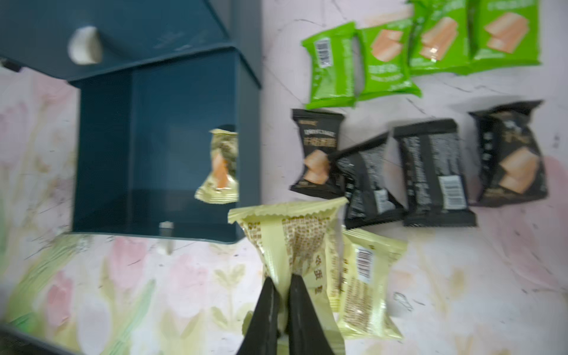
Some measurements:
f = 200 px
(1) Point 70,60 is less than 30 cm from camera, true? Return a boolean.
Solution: True
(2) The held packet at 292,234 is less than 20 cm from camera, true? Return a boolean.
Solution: True
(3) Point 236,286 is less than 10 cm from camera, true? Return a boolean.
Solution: False
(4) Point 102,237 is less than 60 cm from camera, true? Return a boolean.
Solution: True
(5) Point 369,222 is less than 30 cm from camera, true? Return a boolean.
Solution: True
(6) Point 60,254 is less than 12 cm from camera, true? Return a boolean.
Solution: False
